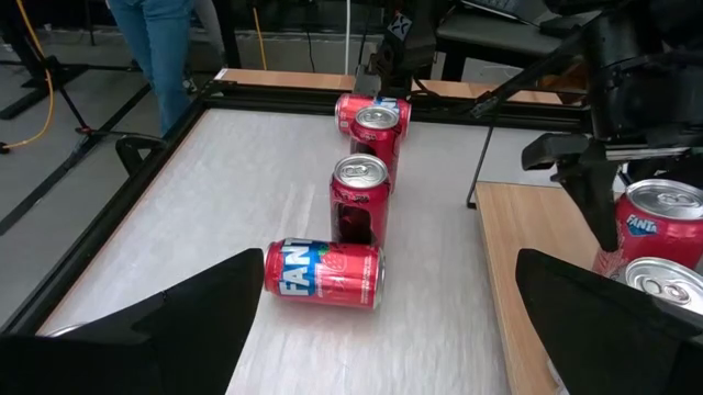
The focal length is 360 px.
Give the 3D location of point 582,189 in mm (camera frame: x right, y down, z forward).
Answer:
(195, -10, 302)

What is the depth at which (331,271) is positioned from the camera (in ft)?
1.148

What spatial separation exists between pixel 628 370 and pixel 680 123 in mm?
292

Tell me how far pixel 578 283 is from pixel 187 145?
616mm

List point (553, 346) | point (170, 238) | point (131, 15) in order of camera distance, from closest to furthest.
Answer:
1. point (553, 346)
2. point (170, 238)
3. point (131, 15)

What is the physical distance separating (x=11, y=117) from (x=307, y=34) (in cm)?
211.0

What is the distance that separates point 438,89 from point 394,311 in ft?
1.696

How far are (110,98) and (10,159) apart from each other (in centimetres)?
68.2

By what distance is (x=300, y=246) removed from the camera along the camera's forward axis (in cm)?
36.5

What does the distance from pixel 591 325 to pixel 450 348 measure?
12.24 inches

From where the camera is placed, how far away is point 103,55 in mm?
2761

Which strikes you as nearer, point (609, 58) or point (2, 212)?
point (609, 58)

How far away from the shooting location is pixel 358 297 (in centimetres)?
35.0

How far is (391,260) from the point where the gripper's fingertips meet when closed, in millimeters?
332

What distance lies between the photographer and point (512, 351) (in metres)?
0.316

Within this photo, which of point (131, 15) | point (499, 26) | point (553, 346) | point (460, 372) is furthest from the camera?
point (131, 15)

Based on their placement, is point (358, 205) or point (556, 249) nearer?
point (358, 205)

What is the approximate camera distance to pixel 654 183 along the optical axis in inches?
11.65

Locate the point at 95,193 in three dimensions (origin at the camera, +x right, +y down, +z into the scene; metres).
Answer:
(-1.219, -0.033, 1.654)

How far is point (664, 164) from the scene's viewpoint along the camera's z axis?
313 millimetres

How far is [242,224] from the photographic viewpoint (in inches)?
18.53

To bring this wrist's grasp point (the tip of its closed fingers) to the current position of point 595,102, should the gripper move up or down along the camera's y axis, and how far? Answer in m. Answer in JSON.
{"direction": "up", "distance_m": 0.104}

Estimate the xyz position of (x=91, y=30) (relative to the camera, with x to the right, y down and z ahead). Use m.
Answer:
(-2.233, -1.451, 2.987)

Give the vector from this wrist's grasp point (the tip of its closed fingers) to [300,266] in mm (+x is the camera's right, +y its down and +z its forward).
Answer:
(-64, 46, 242)

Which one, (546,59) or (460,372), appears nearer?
(460,372)

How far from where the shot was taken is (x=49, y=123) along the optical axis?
206.8cm

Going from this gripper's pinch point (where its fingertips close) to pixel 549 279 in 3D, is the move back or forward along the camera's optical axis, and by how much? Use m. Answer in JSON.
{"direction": "back", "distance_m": 0.020}
